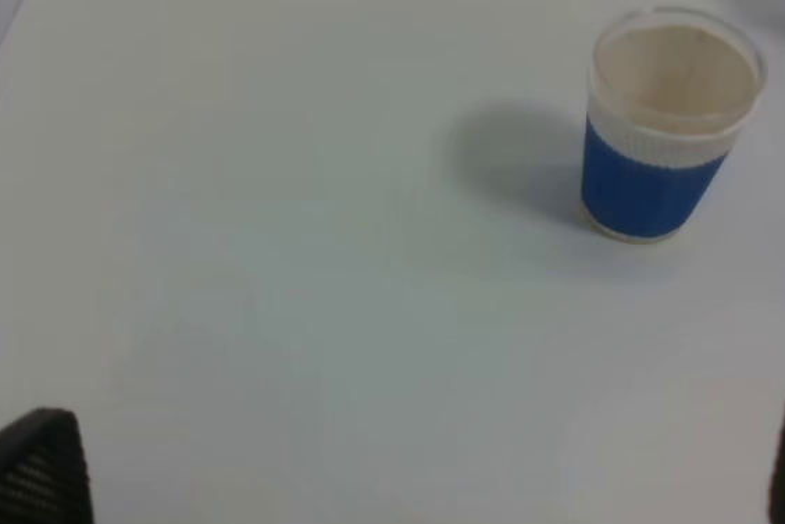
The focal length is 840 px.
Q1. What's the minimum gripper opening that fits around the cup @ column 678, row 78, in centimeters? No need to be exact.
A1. I'd estimate 7 cm.

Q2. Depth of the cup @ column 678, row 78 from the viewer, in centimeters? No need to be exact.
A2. Depth: 37 cm.

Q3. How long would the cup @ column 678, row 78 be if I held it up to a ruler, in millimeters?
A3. 113 mm end to end.

